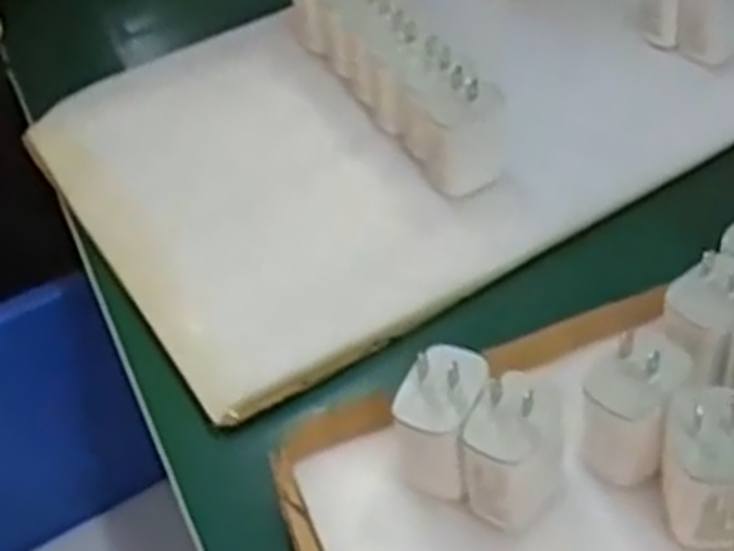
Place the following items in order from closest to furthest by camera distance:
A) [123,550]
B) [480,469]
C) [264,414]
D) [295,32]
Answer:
[480,469] < [264,414] < [295,32] < [123,550]

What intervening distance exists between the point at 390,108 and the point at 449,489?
0.23m

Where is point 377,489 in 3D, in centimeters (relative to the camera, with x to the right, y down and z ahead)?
(0.5, 8.7, 42.8)

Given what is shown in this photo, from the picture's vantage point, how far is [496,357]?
17.96 inches

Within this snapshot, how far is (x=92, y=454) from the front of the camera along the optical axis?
0.78 meters

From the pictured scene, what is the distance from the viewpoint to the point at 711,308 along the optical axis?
0.41 metres

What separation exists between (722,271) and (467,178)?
0.515ft

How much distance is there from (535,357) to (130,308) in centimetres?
20.2

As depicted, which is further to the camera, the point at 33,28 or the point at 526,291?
the point at 33,28

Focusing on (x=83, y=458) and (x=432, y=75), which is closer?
(x=432, y=75)

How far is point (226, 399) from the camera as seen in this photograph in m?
0.47

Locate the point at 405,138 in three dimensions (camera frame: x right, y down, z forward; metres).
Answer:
(0.021, -0.074, 0.571)

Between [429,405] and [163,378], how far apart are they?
0.15m

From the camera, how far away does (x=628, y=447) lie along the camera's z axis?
1.357ft

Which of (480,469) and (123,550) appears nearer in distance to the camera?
(480,469)

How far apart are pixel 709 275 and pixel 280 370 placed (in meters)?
0.19

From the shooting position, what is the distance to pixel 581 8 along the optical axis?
70.2 centimetres

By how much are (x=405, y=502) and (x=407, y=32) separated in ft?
0.84

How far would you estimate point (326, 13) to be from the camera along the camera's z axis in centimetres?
60.9

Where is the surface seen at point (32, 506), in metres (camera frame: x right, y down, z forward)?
(-0.242, 0.167, 0.764)

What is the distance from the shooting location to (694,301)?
1.360 ft

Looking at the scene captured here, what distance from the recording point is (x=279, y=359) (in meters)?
0.48

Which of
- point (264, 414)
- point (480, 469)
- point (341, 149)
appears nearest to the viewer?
point (480, 469)
